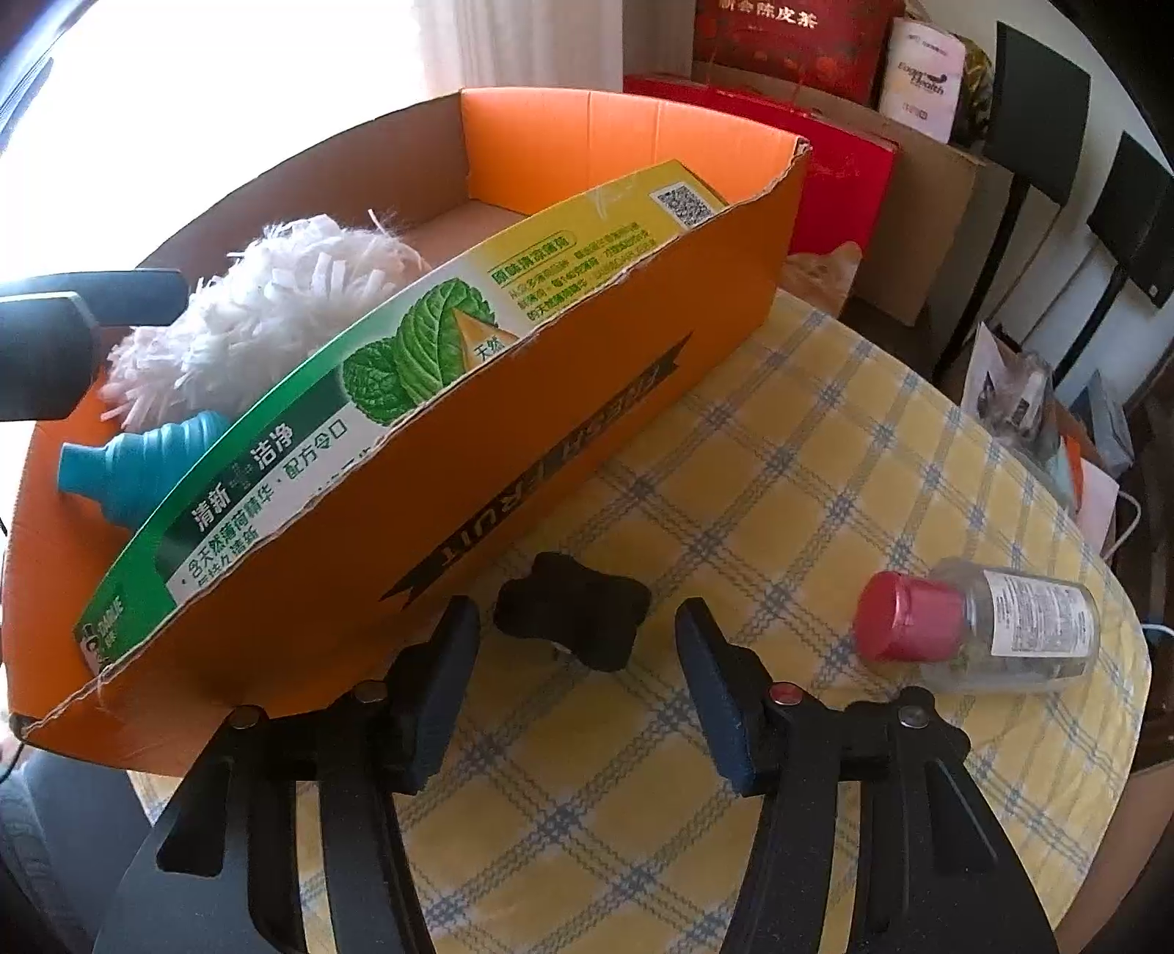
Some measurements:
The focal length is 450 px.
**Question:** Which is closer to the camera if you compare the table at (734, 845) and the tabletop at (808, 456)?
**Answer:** table

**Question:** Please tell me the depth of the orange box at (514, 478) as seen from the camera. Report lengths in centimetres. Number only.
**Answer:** 9.4

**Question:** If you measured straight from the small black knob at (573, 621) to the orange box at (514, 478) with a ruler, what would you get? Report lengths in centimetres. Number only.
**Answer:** 4.3

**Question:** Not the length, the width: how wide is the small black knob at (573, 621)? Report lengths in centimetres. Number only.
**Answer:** 2.3

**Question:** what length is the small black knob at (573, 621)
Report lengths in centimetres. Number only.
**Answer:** 3.9

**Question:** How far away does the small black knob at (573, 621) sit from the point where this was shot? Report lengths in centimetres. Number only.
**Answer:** 11.3

